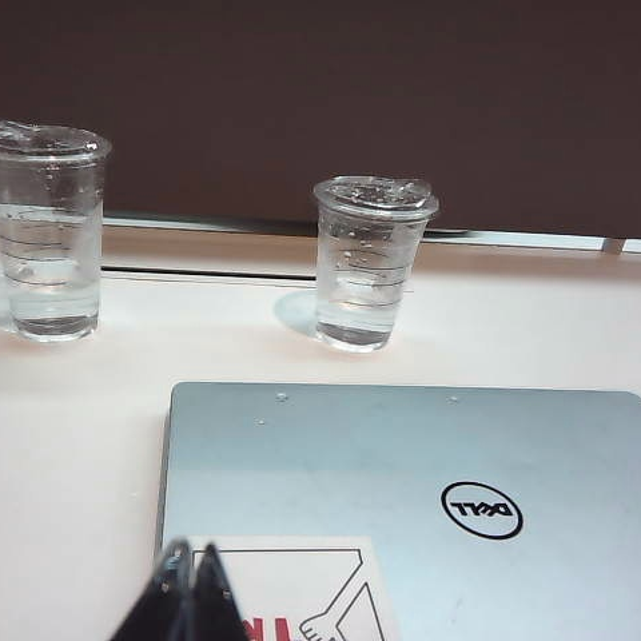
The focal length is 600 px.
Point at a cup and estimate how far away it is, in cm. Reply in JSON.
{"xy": [43, 172], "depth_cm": 40.2}
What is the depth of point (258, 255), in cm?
67.2
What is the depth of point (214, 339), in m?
0.496
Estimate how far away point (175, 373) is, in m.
0.447
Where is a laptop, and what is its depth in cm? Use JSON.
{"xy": [512, 508], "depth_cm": 31.8}
